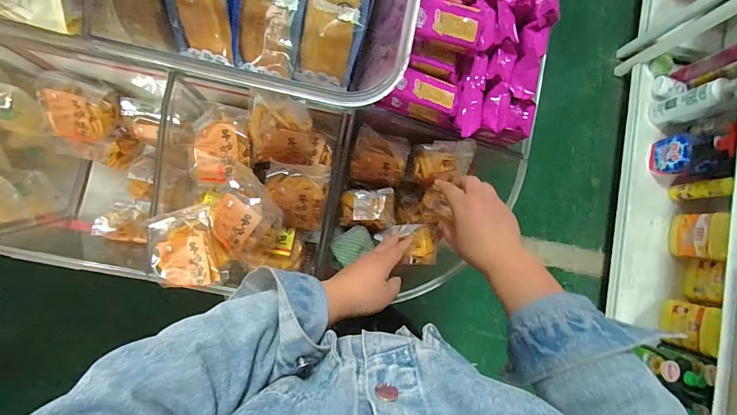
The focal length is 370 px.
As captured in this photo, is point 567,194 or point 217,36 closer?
point 217,36

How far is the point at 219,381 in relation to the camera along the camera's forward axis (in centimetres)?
29.1

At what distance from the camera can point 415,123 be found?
53.6 cm

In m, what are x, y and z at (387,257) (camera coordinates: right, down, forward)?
(0.025, 0.065, 0.477)

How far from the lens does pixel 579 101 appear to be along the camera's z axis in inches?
60.93

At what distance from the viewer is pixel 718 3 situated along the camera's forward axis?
3.774 ft

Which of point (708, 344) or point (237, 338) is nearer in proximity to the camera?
point (237, 338)

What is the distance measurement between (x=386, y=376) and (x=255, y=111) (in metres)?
0.355

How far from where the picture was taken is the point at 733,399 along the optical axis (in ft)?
2.915

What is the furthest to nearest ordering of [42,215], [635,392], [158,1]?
[42,215] → [158,1] → [635,392]

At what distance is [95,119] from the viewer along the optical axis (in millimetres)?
572

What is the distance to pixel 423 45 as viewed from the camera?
1.677 feet

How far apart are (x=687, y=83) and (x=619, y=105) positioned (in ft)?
0.710

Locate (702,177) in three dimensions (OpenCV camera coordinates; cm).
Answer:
(114.3, -10.1, 126.2)

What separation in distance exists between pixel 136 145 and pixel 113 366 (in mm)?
523

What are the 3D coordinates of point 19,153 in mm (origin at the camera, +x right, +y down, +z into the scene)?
(-582, -90, 614)

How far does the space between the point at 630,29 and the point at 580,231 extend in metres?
0.839

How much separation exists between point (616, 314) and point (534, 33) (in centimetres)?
122.1

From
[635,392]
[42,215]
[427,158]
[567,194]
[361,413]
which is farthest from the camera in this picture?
[567,194]

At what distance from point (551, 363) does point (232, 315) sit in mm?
303

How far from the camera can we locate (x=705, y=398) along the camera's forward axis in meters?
1.054

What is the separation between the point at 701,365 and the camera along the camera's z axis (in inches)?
44.65
